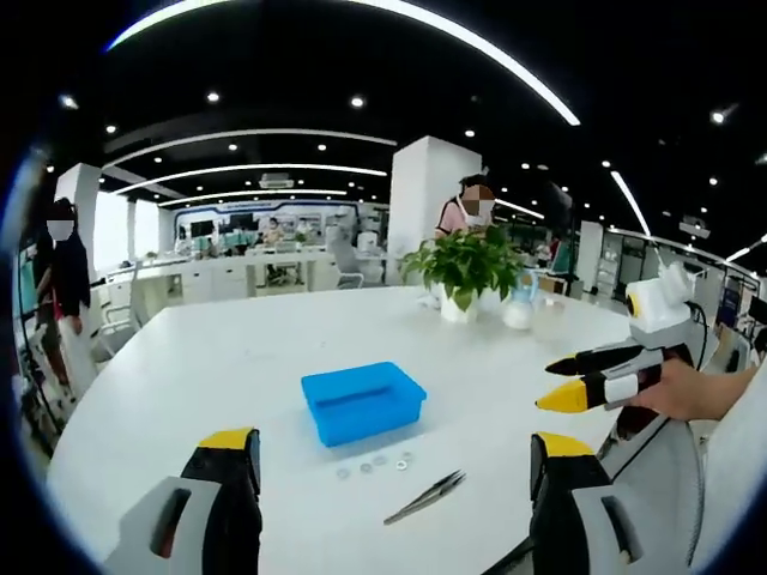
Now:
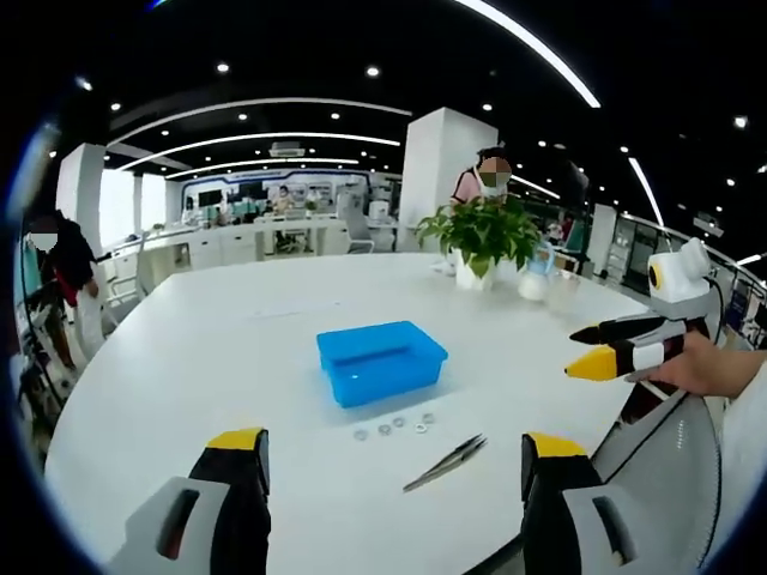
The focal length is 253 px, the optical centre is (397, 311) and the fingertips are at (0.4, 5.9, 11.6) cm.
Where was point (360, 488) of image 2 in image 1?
[343, 521]
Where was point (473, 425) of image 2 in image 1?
[452, 462]
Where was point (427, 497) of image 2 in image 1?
[407, 530]
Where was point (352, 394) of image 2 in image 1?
[336, 434]
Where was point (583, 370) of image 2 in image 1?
[553, 403]
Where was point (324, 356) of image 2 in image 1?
[308, 397]
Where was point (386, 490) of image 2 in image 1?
[367, 524]
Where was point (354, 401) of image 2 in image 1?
[337, 441]
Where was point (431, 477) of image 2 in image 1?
[411, 511]
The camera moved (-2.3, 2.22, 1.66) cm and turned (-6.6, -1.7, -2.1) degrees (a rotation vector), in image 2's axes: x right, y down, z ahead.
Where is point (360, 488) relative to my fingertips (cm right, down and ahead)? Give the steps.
Match in image 1: (343, 521)
Lens distortion: too large to triangulate
Depth ≈ 21.0 cm
Right of the camera ≈ -3.8 cm
Down from the camera ≈ 18.0 cm
Offset = (right, down, depth) − fingertips = (-3.8, 18.0, 21.0) − (0.4, 5.9, 11.6) = (-4.2, 12.1, 9.4) cm
Between the fingers? no
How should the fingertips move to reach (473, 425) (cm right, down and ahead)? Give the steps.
Match in image 1: (452, 462)
Lens distortion: too large to triangulate
Depth ≈ 30.0 cm
Right of the camera ≈ 10.1 cm
Down from the camera ≈ 15.2 cm
Offset = (right, down, depth) − fingertips = (10.1, 15.2, 30.0) − (0.4, 5.9, 11.6) = (9.7, 9.3, 18.4) cm
Between the fingers? no
